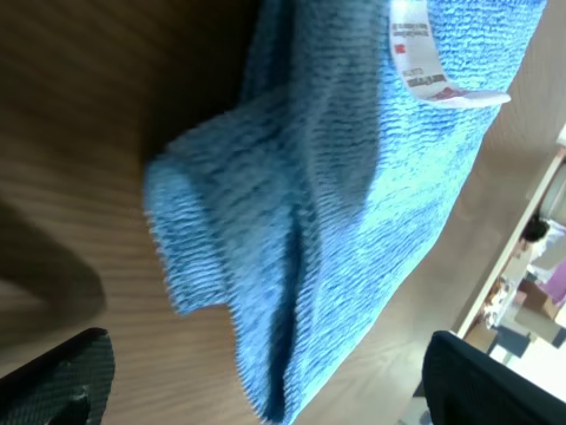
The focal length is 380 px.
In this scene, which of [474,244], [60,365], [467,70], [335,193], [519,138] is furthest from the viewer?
[474,244]

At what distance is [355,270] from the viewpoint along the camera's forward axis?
13.0 cm

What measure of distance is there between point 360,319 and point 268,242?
2.63 inches

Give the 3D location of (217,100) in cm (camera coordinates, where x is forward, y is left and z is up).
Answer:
(10.3, 1.8, 3.0)

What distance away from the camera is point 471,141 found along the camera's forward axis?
0.16m

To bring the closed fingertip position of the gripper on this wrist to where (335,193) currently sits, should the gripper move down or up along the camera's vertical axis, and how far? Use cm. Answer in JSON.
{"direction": "up", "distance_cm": 3.9}

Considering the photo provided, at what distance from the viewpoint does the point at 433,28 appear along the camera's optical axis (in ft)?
0.35

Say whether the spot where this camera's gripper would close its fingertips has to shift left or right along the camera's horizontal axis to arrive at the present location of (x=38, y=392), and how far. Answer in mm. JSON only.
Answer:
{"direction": "left", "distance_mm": 38}

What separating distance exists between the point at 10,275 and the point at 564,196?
1.45m

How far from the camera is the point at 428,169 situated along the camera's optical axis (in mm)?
136

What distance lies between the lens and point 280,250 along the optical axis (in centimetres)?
9.6

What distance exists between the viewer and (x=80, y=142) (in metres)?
0.08

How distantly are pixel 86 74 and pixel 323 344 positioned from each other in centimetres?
10.2

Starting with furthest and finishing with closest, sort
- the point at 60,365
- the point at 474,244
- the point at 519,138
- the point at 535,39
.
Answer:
1. the point at 474,244
2. the point at 519,138
3. the point at 535,39
4. the point at 60,365

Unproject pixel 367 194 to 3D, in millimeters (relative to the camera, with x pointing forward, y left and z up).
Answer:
(112, -24, 5)

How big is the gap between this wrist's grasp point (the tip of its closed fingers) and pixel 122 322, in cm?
4.6

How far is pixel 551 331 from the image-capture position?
1.57 m

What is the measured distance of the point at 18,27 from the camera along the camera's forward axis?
0.208ft

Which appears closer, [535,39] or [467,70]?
[467,70]

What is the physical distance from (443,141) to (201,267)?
0.303 ft

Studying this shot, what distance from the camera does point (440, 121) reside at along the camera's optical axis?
0.398ft

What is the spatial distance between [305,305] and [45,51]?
85 mm

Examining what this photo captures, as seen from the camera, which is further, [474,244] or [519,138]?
[474,244]

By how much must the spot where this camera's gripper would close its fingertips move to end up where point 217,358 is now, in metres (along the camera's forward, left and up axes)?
(0.068, 0.022, -0.029)

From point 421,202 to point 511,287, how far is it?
4.038 feet

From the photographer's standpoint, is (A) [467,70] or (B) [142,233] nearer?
(B) [142,233]

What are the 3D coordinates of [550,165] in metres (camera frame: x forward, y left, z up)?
(1.136, -0.770, 0.135)
